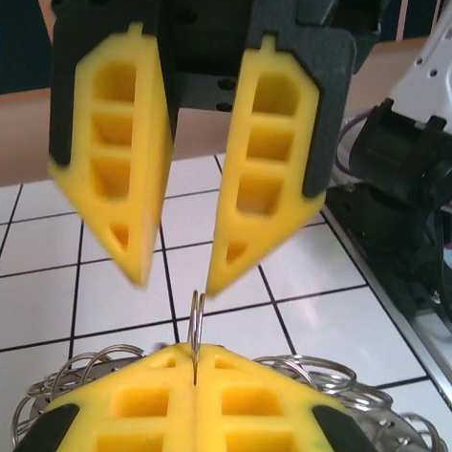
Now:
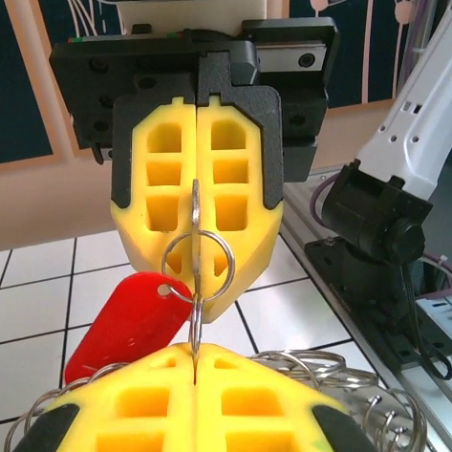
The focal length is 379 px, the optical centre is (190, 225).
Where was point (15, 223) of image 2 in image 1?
[25, 157]
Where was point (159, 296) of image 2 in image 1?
moved
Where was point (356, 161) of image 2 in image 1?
[388, 101]
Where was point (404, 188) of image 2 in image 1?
[446, 129]
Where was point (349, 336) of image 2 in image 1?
[364, 282]
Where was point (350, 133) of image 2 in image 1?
[379, 74]
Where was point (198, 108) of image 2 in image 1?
moved
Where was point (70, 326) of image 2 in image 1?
[82, 261]
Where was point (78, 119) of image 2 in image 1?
moved
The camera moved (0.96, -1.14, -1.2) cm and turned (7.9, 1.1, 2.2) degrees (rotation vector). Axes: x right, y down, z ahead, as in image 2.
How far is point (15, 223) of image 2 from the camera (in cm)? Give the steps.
Match in image 1: (25, 157)
Lens distortion: small
Without the rotation = (25, 157) rotated by (-7.9, -1.1, -2.2) degrees = (17, 216)
Disparity in y = 216 − 223 = -7 px, too small to triangulate
Estimated depth ≈ 64.9 cm
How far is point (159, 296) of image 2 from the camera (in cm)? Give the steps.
Match in image 1: it moved, so can't triangulate
Estimated depth ≈ 9.3 cm
